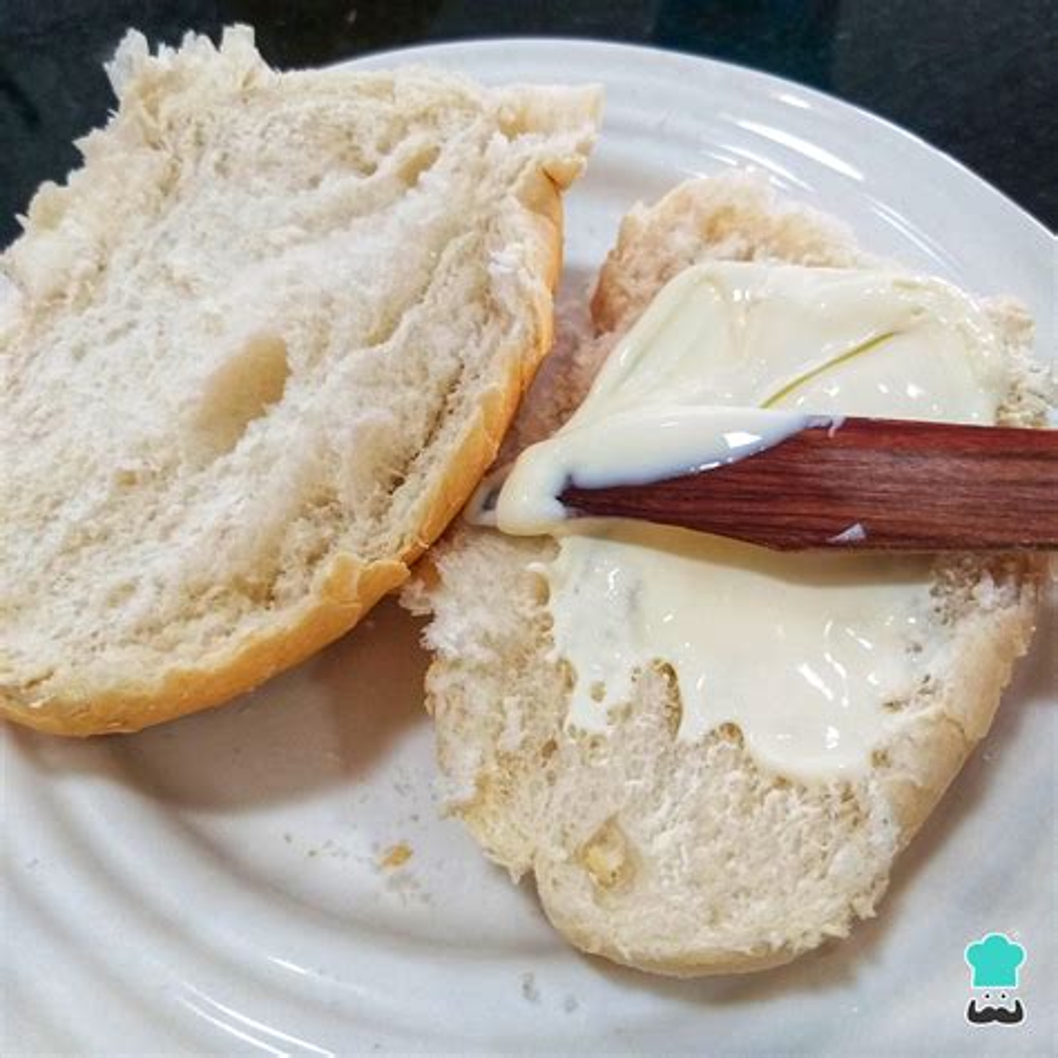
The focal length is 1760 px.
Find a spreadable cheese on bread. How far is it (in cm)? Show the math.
Position in the image: (755, 597)
Edge pixels: (684, 735), (822, 271)
Span in pixels = √((822 - 684)² + (735 - 271)²) = 484 px
Physical span ≈ 6.7 cm
Depth = focal length × physical span / span in pixels = 1760 × 6.7 / 484 = 24.4 cm
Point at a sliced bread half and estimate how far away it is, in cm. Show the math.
Position in the image: (659, 791)
Edge pixels: (666, 972), (739, 175)
Span in pixels = √((739 - 666)² + (972 - 175)²) = 800 px
Physical span ≈ 10.8 cm
Depth = focal length × physical span / span in pixels = 1760 × 10.8 / 800 = 23.8 cm
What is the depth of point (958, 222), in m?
0.291
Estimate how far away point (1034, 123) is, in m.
0.345
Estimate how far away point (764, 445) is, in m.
0.241
